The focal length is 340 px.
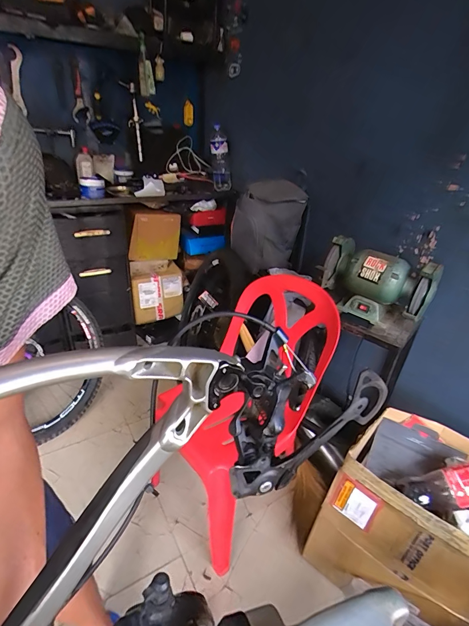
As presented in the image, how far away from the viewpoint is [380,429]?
1.052 metres

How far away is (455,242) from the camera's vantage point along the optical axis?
0.958 m

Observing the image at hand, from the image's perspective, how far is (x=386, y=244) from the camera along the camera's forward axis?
114.6cm

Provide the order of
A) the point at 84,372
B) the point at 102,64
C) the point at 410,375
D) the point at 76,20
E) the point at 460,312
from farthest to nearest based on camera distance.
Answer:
1. the point at 102,64
2. the point at 76,20
3. the point at 410,375
4. the point at 460,312
5. the point at 84,372

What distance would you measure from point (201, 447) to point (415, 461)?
2.076ft

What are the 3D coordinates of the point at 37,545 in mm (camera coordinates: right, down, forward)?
(-181, 213, 316)

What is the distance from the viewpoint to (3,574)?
29.5 centimetres

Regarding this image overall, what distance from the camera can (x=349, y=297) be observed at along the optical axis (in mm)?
1062

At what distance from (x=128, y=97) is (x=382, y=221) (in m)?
1.306

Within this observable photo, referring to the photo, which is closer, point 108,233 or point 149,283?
point 108,233

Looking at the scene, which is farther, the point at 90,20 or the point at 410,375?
the point at 90,20

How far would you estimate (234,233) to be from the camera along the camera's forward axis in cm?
144.0

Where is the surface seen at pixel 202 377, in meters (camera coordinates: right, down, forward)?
(-0.023, 0.047, 0.253)

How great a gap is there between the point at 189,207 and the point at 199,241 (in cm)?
19.8

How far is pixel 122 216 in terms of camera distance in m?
1.490

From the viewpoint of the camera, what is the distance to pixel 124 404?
160.4cm

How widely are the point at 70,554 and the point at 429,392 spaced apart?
1.137 m

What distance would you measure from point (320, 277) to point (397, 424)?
0.499 metres

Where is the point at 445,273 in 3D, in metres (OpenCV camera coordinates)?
(0.620, -0.115, 1.010)

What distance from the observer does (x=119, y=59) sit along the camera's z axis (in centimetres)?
152.3

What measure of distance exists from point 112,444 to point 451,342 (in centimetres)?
132.2

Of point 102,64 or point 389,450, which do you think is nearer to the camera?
point 389,450

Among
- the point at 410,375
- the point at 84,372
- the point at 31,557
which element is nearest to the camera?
the point at 84,372
